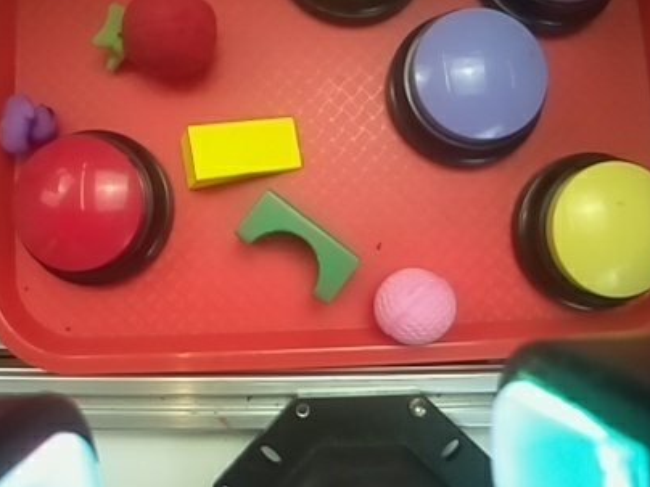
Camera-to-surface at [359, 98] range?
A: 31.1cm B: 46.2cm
A: 31.1cm
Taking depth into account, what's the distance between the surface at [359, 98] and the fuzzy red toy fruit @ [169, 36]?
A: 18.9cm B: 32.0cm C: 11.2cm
C: 11.2cm
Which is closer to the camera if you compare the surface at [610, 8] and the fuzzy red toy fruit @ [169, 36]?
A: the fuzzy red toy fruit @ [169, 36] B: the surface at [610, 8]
A: the fuzzy red toy fruit @ [169, 36]
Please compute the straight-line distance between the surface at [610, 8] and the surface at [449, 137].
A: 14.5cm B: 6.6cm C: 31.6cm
A: 14.5cm
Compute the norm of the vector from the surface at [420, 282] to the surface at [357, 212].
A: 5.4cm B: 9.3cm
A: 5.4cm
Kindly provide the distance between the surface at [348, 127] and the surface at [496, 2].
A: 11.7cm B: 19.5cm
A: 11.7cm
